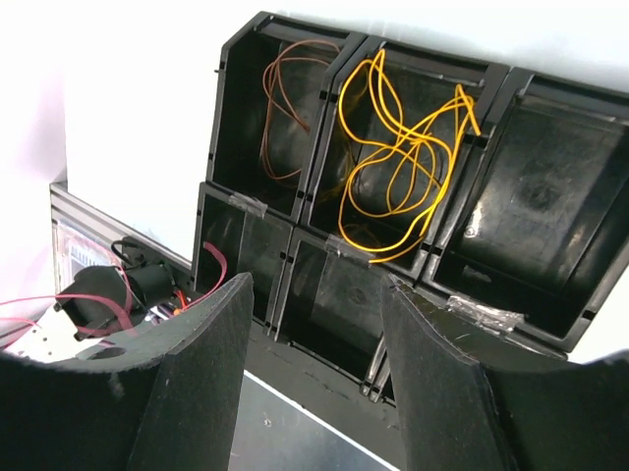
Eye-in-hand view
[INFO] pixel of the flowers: No flowers visible.
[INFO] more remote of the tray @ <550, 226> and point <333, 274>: Point <333, 274>.
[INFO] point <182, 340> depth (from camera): 85 mm.
